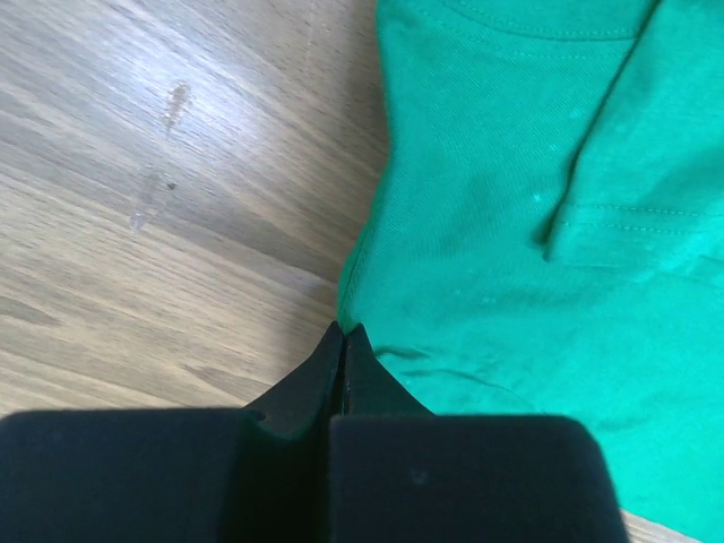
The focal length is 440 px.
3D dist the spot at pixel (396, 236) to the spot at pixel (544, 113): 0.063 m
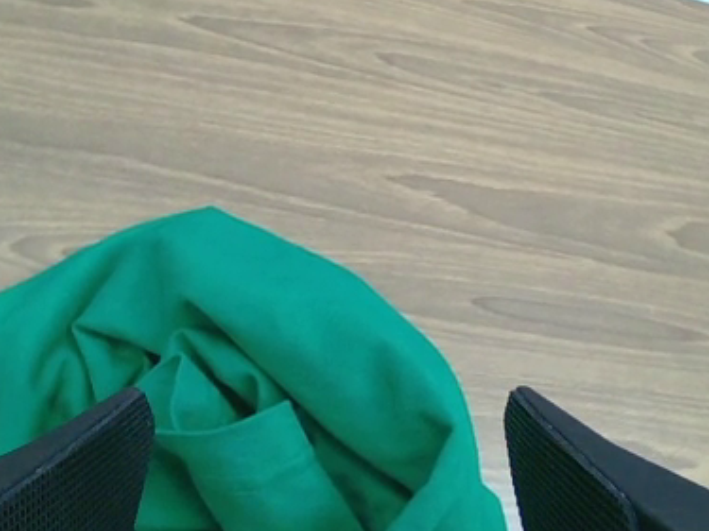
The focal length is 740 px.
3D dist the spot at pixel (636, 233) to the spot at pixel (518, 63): 0.141 m
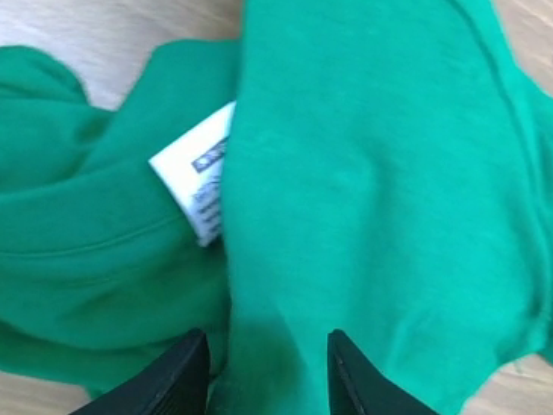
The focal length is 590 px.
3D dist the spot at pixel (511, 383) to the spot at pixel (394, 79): 0.162 m
